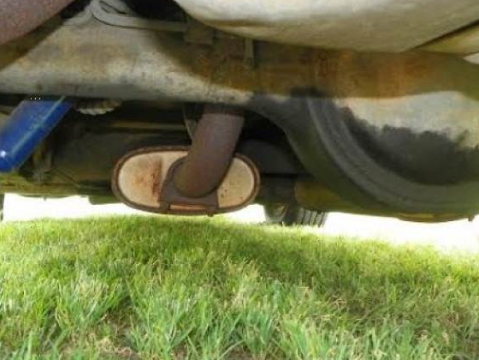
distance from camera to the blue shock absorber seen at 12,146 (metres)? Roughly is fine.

1.13 m

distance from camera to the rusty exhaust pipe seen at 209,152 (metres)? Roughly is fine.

1.24 m

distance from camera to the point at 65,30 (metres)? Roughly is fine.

1.07 m

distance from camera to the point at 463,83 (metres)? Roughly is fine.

1.16 m

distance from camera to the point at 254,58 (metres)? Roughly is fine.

1.14 m

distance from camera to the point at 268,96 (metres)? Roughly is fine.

1.15 m

